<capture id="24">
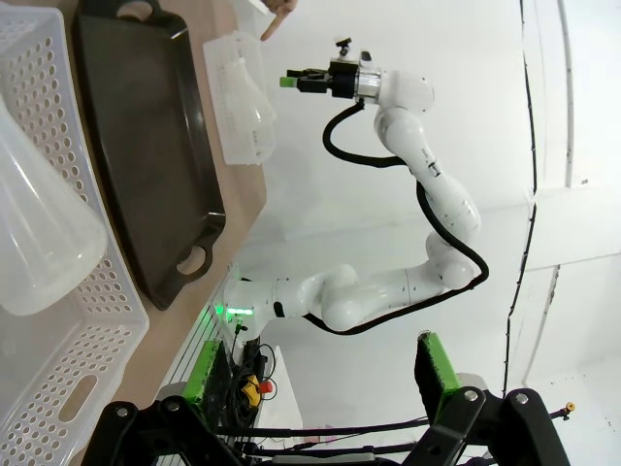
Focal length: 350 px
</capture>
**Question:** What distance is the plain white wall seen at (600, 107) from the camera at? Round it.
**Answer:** Roughly 1.3 m

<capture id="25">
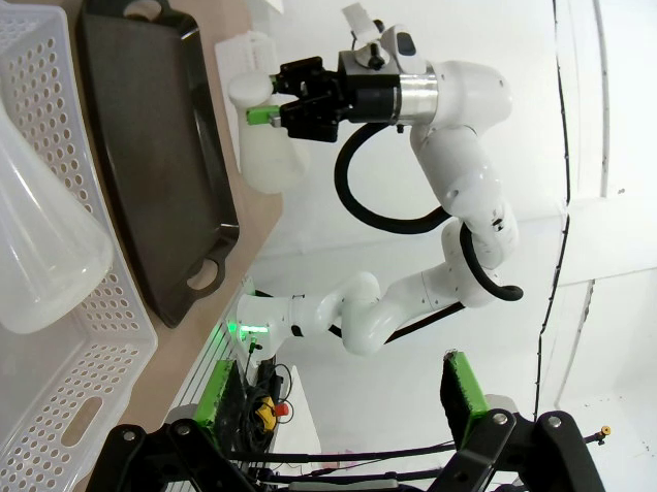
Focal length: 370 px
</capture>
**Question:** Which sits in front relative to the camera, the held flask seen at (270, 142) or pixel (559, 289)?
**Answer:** The held flask seen at (270, 142)

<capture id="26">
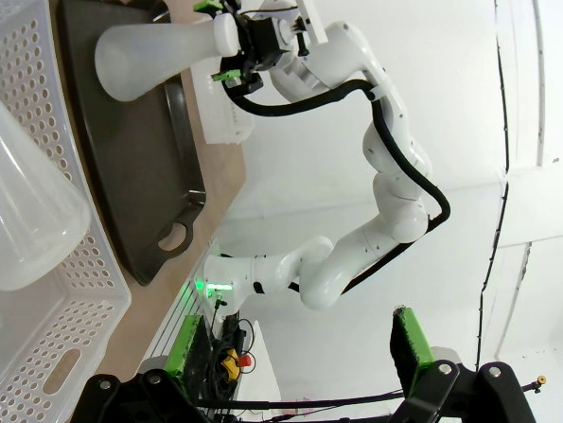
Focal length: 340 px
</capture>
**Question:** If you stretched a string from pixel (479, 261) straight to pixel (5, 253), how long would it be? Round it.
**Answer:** Roughly 2.1 m

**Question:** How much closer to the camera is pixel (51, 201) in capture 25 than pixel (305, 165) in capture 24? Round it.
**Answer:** 1.5 m

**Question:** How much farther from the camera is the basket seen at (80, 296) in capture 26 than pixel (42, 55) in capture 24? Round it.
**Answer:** 0.1 m

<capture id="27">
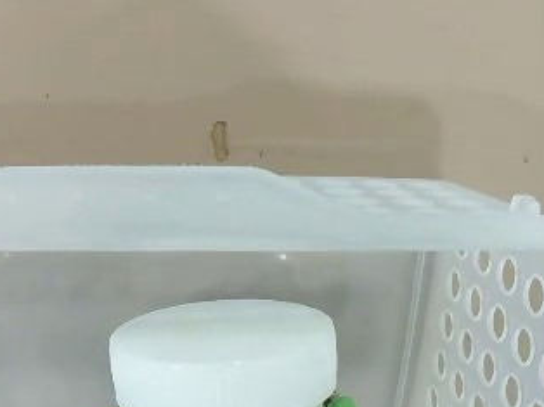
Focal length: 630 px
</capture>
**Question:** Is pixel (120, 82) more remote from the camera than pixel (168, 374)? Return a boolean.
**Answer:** True

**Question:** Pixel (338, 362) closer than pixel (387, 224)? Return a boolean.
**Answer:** False

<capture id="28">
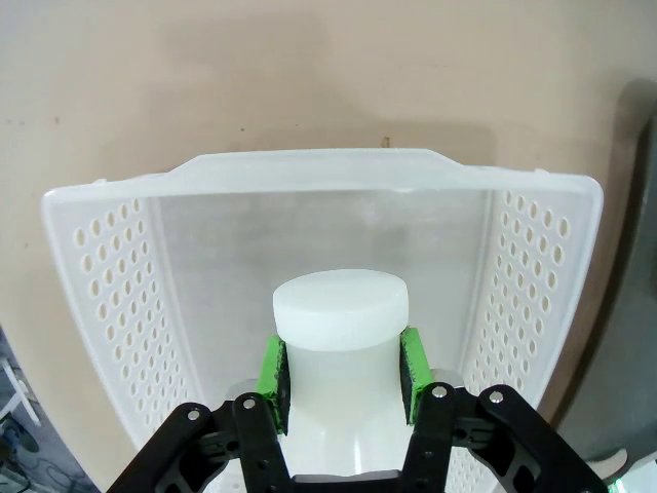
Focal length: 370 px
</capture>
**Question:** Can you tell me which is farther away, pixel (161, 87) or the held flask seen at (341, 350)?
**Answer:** Pixel (161, 87)

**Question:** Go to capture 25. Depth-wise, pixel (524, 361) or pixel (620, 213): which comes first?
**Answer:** Pixel (620, 213)

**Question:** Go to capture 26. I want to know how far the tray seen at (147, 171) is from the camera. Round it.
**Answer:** Roughly 0.5 m

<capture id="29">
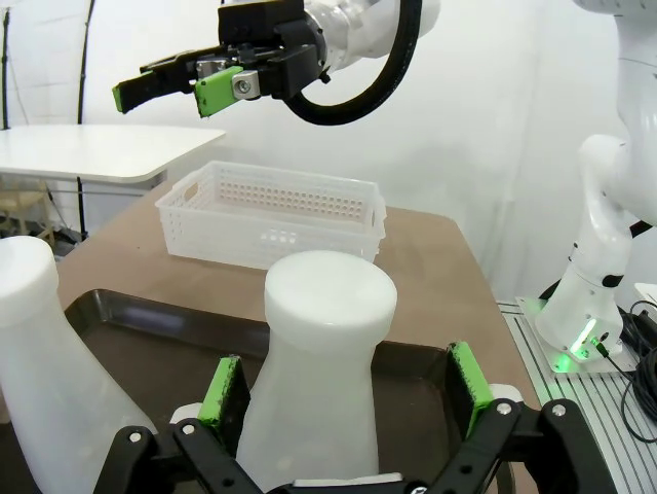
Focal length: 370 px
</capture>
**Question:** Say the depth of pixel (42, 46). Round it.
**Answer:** Roughly 1.3 m

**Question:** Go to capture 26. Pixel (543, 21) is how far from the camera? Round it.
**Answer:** Roughly 1.2 m

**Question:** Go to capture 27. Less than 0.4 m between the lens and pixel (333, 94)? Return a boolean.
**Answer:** True

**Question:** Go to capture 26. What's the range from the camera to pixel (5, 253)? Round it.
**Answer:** Roughly 0.2 m

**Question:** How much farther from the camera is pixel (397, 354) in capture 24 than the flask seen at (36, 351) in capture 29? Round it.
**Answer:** 2.0 m

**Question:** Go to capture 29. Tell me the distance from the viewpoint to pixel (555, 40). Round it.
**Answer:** Roughly 1.0 m

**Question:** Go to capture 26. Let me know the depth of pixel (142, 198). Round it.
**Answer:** Roughly 0.5 m

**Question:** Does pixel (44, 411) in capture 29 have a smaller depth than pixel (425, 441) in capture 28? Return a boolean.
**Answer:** False

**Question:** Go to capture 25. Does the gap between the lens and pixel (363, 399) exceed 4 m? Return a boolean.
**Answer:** False

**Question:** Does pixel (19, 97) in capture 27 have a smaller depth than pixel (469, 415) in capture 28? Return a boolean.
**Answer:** False

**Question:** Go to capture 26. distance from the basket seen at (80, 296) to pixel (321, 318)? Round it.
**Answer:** Roughly 1.9 m

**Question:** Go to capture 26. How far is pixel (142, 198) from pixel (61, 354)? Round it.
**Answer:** Roughly 0.3 m

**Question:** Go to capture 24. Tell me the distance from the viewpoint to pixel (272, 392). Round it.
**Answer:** Roughly 1.2 m

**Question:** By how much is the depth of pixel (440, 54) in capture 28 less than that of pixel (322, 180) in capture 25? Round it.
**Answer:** 1.5 m

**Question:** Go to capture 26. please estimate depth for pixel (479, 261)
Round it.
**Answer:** Roughly 1.8 m

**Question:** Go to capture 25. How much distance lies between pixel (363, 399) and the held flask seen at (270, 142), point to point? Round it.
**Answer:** Roughly 2.1 m

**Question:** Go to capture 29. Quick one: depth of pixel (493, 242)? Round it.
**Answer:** Roughly 1.4 m

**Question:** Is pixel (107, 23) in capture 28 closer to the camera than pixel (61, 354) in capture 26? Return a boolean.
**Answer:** True

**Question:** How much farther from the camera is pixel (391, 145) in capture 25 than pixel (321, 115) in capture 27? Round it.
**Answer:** 1.4 m

